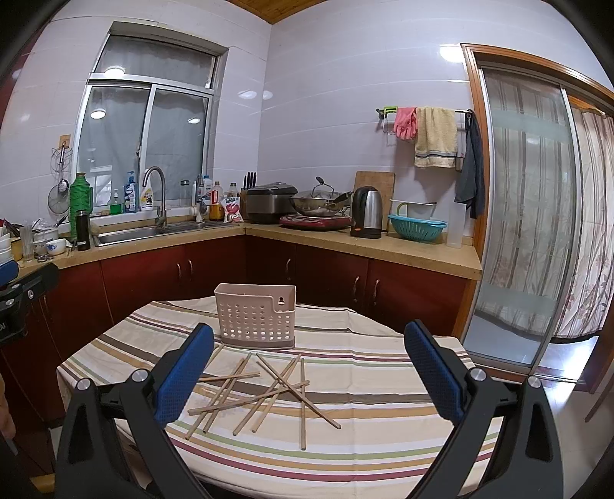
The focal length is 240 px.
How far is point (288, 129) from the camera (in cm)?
166.9
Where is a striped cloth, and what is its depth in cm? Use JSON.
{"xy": [361, 373], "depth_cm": 46.3}
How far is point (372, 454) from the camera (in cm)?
26.2
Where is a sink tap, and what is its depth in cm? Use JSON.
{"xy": [160, 220], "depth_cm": 122.0}
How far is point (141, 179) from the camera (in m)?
1.248
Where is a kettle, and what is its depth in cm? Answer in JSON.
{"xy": [365, 198], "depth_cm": 98.4}
